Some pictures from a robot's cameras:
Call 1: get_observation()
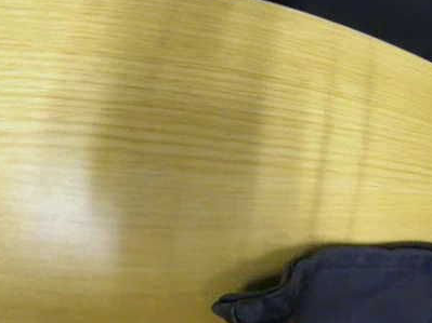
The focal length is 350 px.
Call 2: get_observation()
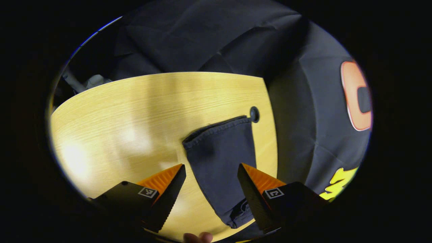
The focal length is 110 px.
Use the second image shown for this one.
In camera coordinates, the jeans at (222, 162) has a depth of 23.1 cm.
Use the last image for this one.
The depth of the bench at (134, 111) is 13.9 cm.
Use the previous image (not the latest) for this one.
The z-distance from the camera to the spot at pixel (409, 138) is 19.9 cm.
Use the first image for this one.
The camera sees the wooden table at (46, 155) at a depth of 14.1 cm.
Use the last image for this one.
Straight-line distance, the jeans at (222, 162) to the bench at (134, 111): 21.3 cm.
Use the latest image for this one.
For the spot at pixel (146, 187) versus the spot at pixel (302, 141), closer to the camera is the spot at pixel (146, 187).
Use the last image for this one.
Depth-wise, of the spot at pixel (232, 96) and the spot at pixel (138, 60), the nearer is the spot at pixel (232, 96).
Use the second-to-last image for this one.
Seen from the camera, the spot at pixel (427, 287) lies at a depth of 19.3 cm.
